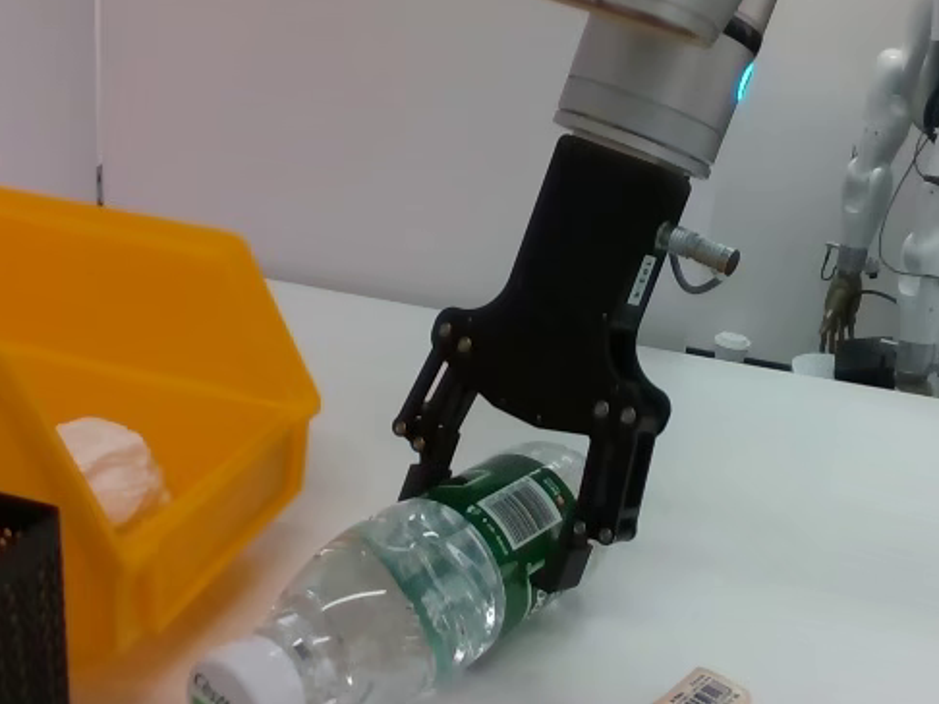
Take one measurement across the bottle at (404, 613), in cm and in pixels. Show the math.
Actual span ~ 5.9 cm
Endpoints: (350, 527), (446, 681)
Span in pixels = sqrt((446 - 350)**2 + (681 - 527)**2) = 181 px
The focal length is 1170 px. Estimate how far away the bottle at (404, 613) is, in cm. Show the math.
Distance from the camera = focal length * actual span / span in pixels = 1170 * 5.9 / 181 = 38.1 cm
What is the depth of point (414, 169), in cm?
74.9
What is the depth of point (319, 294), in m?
0.759
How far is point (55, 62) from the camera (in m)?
0.703
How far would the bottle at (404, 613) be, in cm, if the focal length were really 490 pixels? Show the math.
Distance from the camera = focal length * actual span / span in pixels = 490 * 5.9 / 181 = 16.0 cm
